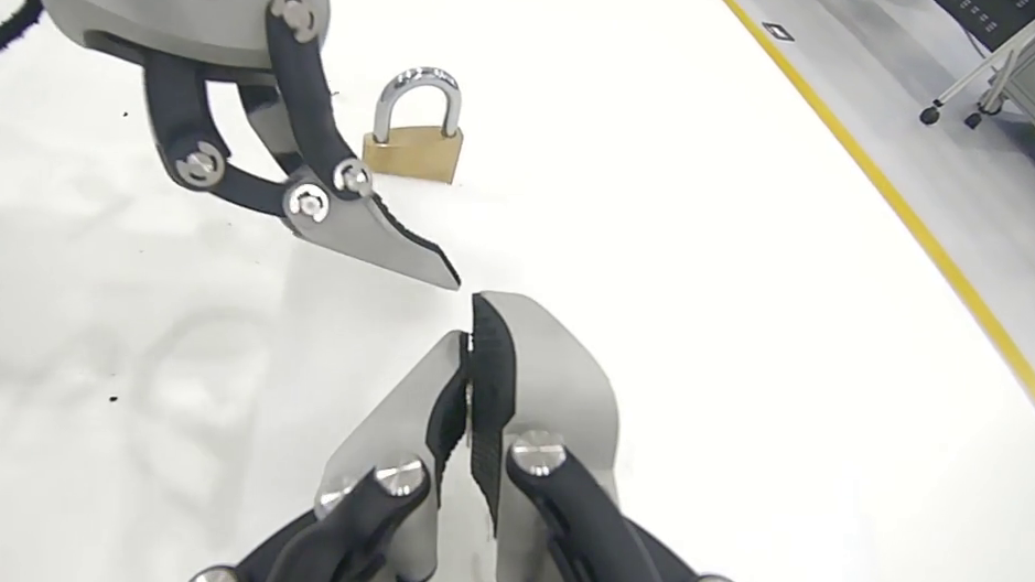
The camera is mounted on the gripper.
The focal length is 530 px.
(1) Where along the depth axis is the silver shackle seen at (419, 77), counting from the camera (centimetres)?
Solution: Around 21.0 centimetres.
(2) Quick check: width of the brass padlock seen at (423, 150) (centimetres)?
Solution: 3.8 centimetres wide.
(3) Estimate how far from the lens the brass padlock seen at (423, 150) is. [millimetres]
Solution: Close to 236 millimetres.
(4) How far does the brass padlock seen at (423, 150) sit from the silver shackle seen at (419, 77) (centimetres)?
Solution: It's about 3.4 centimetres.
